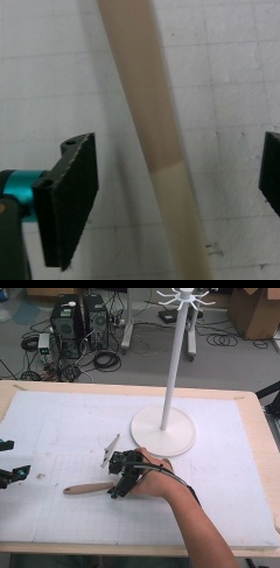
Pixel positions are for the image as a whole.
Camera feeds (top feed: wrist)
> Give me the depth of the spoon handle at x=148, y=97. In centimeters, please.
12.1 centimeters
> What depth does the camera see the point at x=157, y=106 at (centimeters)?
12.0 centimeters
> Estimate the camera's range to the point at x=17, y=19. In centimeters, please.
13.2 centimeters
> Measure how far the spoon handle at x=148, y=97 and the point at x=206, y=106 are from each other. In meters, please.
0.026 meters
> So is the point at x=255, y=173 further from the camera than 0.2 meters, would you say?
Nope
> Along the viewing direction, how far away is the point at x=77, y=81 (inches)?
5.0 inches
